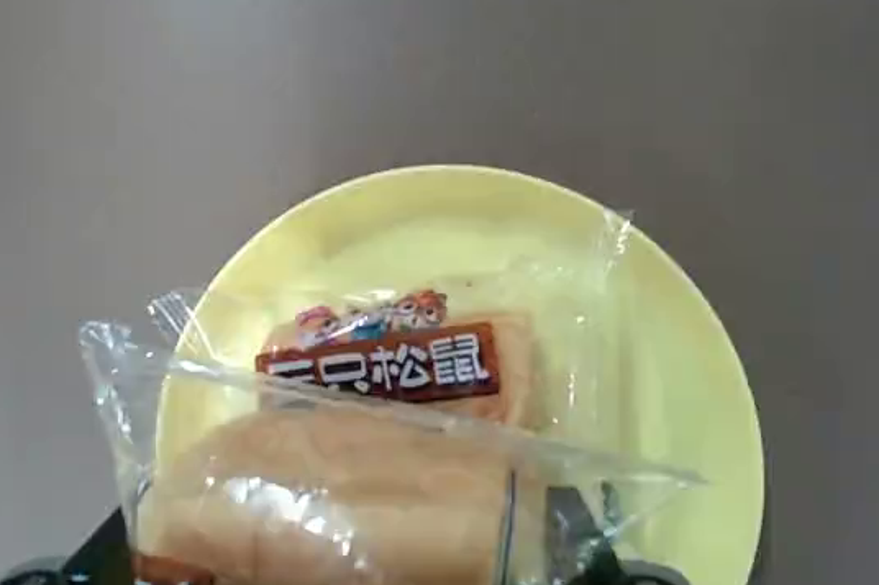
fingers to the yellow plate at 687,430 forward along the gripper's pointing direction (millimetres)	40
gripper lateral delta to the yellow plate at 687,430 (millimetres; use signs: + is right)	+97
